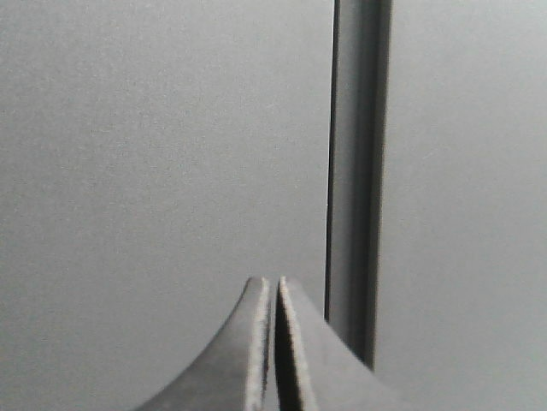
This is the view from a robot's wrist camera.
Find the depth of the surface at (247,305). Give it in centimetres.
About 9.4 cm.
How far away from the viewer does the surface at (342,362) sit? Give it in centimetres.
About 7.4 cm.
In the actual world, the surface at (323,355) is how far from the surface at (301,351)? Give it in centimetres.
About 0.4 cm.
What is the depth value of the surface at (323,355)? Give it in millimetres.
About 76 mm.
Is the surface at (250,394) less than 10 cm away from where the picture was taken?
Yes.
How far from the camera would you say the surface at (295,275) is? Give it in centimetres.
About 45.9 cm.
